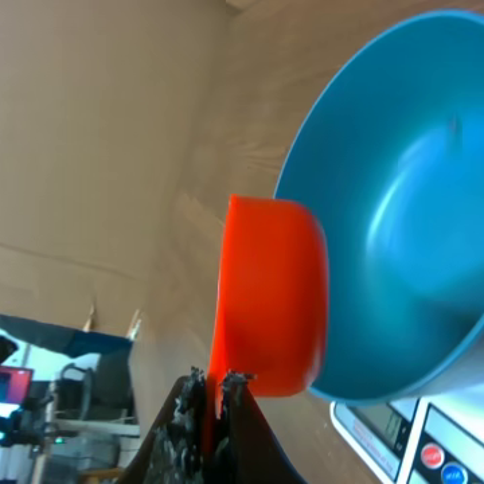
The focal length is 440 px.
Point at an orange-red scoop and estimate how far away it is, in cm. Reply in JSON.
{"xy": [274, 296], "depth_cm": 11.0}
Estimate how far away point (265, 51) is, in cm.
66.8
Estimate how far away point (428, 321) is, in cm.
21.7
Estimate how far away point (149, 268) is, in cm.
102.9
